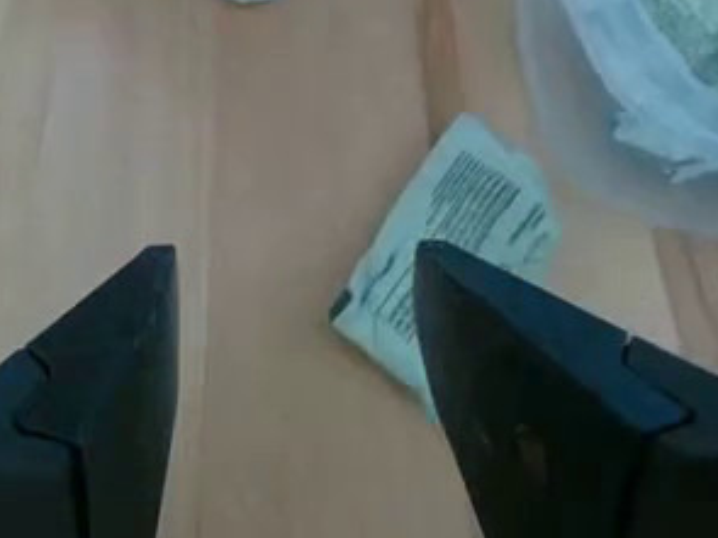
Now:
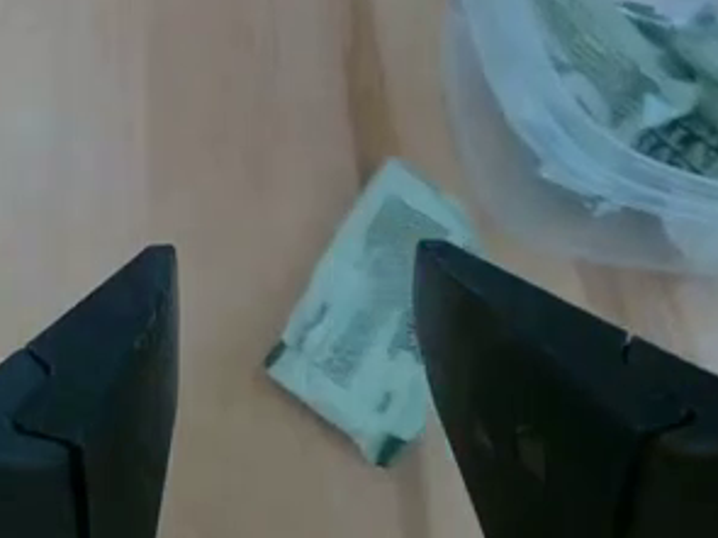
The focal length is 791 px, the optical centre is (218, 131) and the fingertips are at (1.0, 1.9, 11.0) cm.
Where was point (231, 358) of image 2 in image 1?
[295, 307]
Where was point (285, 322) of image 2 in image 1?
[351, 273]
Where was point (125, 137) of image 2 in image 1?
[193, 88]
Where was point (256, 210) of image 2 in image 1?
[324, 162]
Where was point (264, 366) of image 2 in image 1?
[328, 316]
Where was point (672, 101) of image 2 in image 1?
out of view
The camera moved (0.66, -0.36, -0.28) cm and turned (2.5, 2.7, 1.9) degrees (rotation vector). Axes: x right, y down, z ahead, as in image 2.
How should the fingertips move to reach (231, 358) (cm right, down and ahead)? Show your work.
Match in image 1: (295, 307)
Lens distortion: small
Without the rotation = (295, 307) rotated by (-2.5, -2.7, -1.9) degrees = (265, 341)
Shift in x = 265 − 231 = 34 px
Pixels from centre = 265 − 218 = 47 px
Depth = (focal length × move right − pixels from centre × move ahead) / shift = (791 × 0.66 − 47 × (-0.28)) / 34 = (522.06 − (-13.16)) / 34 = 535.22 / 34 = 15.7 cm
Right of the camera = (x − centre x) × depth / focal length = (231 − 218) × 15.7 / 791 = 0.3 cm
Down from the camera = (y − centre y) × depth / focal length = (358 − 131) × 15.7 / 791 = 4.5 cm
Offset = (right, down, depth) − fingertips = (0.3, 4.5, 15.7) − (1.0, 1.9, 11.0) = (-0.7, 2.6, 4.7) cm
Would closing now pinch that exact spot? no
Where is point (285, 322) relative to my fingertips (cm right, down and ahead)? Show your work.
Match in image 1: (351, 273)
Lens distortion: small
Without the rotation = (351, 273) rotated by (-2.5, -2.7, -1.9) degrees = (319, 304)
Shift in x = 319 − 285 = 34 px
Pixels from centre = 319 − 218 = 101 px
Depth = (focal length × move right − pixels from centre × move ahead) / shift = (791 × 0.66 − 101 × (-0.28)) / 34 = (522.06 − (-28.28)) / 34 = 550.34 / 34 = 16.2 cm
Right of the camera = (x − centre x) × depth / focal length = (285 − 218) × 16.2 / 791 = 1.4 cm
Down from the camera = (y − centre y) × depth / focal length = (322 − 131) × 16.2 / 791 = 3.9 cm
Offset = (right, down, depth) − fingertips = (1.4, 3.9, 16.2) − (1.0, 1.9, 11.0) = (0.4, 2.0, 5.2) cm
Would closing now pinch that exact spot? no
